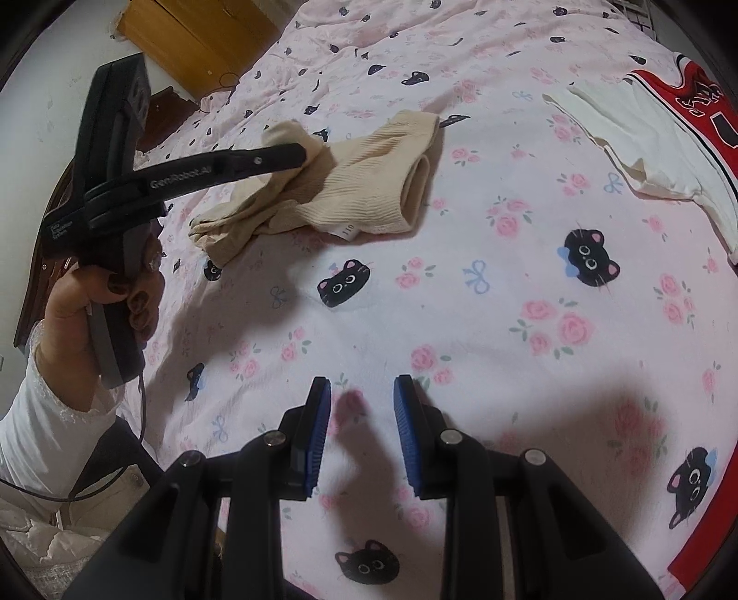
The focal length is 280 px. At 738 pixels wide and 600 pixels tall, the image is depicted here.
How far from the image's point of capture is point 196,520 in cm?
4.3

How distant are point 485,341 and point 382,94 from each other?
0.308 meters

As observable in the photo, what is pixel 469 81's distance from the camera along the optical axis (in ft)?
0.587

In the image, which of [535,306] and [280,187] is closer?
[535,306]

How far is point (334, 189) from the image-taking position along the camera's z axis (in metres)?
0.177

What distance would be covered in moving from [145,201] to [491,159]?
0.646 ft

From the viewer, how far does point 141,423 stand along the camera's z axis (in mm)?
219

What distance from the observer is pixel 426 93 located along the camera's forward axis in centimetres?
22.6

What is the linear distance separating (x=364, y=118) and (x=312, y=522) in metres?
0.338

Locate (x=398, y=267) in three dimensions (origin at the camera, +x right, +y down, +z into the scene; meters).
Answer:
(0.020, -0.023, 0.149)

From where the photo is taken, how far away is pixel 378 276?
5.99 inches

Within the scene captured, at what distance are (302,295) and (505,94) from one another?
0.240m

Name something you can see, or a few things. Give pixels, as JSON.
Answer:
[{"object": "wooden cabinet", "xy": [193, 36]}, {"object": "white garment", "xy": [646, 134]}]

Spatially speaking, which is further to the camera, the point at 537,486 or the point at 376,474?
the point at 376,474

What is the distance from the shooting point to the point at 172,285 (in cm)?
30.8

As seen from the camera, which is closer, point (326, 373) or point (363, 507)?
point (363, 507)

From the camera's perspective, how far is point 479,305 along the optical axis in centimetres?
11.9

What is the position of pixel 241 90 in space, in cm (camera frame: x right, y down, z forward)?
(-38.2, -69.6, 63.4)
